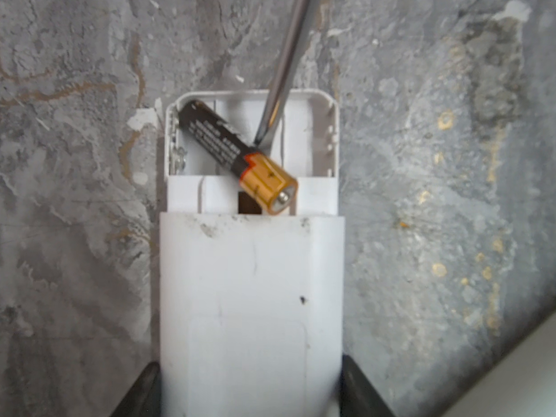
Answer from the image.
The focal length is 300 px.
Report the depth value at the spot at <293, 205>. Report lengths in meters. -> Looks like 0.086m.
In this picture, how far from the camera is the spot at <433, 83> in meters? -> Around 0.103m.
What's the depth of the spot at <53, 180> in this frame in meters? -> The depth is 0.097m.
How far is the spot at <23, 323> from me, looking through this camera in meters? -> 0.097m or so.
Roughly how far is the spot at <293, 205> from the spot at <23, 323> in the actual scene in meters? -> Best guess: 0.101m.
Find the distance between the spot at <399, 100> and the camera. Report lengths in meters. -> The depth is 0.103m.
What distance separates the spot at <10, 340> from the camera in meters? -> It's about 0.097m away.
